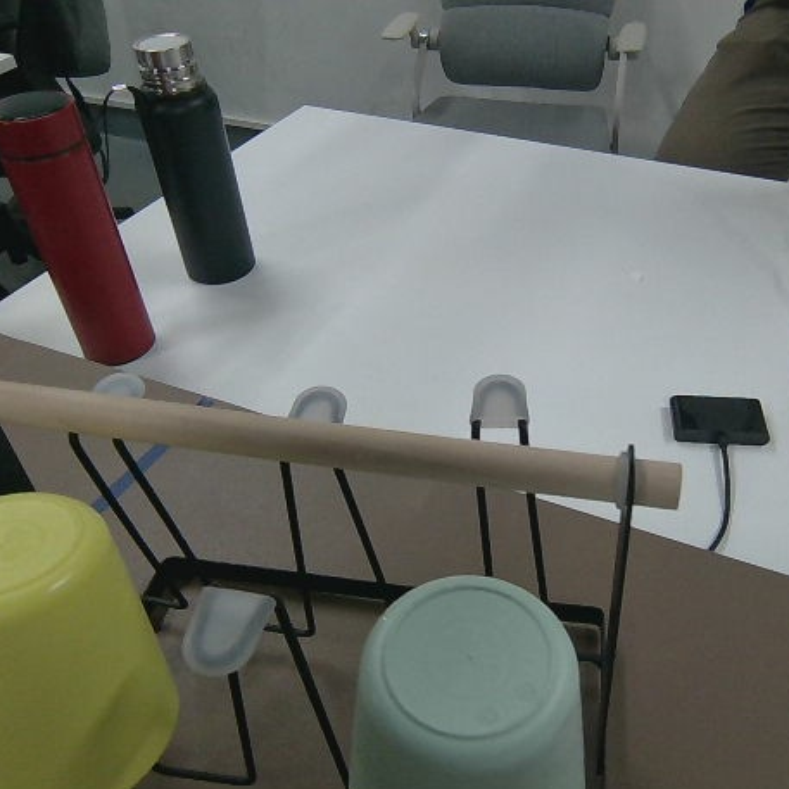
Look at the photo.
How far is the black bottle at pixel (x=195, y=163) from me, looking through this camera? 74.0 centimetres
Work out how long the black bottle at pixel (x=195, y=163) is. 23.3 centimetres
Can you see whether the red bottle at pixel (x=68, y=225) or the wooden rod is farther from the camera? the red bottle
